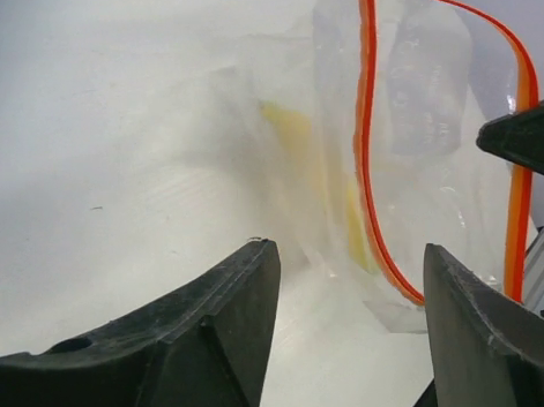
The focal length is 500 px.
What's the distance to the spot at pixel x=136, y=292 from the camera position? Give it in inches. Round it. Around 14 inches.
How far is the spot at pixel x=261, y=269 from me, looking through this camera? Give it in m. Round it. Around 0.13 metres.
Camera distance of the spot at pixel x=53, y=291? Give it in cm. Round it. Around 34 centimetres.
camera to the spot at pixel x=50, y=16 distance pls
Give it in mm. Around 389 millimetres.
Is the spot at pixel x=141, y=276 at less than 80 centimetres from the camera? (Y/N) Y.
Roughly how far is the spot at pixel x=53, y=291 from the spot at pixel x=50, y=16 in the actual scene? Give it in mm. Around 196 millimetres.
